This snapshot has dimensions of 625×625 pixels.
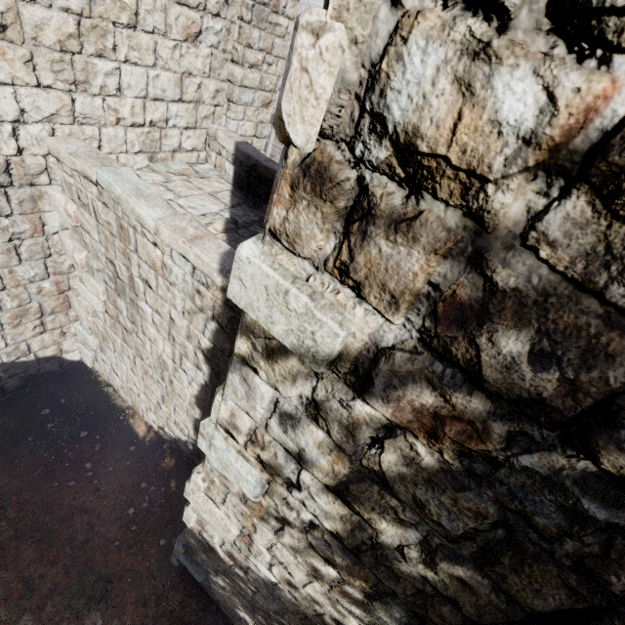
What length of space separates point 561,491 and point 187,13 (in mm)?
7596

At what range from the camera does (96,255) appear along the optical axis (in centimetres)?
530

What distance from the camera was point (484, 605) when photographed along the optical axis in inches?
60.2

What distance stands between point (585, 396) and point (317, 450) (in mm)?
1271

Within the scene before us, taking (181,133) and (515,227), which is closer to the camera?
(515,227)

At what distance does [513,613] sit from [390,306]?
158 centimetres

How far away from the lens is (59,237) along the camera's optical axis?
5895 mm

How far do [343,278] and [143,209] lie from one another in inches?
149

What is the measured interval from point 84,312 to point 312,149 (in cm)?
719

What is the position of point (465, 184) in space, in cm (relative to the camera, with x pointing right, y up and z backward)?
(41, 35, -85)

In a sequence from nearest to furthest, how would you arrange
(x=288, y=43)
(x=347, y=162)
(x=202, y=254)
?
(x=347, y=162)
(x=202, y=254)
(x=288, y=43)

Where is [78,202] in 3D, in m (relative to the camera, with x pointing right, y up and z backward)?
(-3.64, 1.71, -4.86)

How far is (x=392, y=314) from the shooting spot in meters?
1.14

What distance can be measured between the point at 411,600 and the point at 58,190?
6739 mm

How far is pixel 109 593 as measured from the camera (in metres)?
5.29

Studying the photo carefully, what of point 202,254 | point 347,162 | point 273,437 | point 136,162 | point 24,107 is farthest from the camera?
point 136,162

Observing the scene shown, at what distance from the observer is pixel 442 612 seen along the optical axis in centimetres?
175

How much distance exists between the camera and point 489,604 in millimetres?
1507

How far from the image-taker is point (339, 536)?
2045 millimetres

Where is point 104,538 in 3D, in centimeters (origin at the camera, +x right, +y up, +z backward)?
(-390, -425, -587)

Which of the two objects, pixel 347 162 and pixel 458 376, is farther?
pixel 458 376

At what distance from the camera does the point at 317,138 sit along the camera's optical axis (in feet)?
3.34

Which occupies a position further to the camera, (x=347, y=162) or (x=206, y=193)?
(x=206, y=193)
